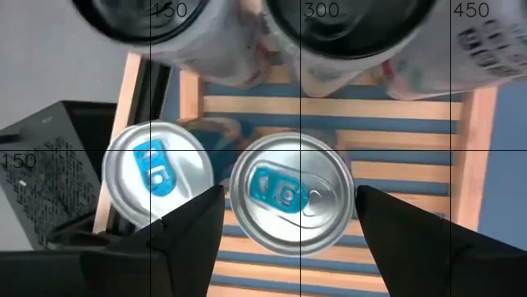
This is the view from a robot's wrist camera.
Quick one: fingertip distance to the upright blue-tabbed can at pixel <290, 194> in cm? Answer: 0.5 centimeters
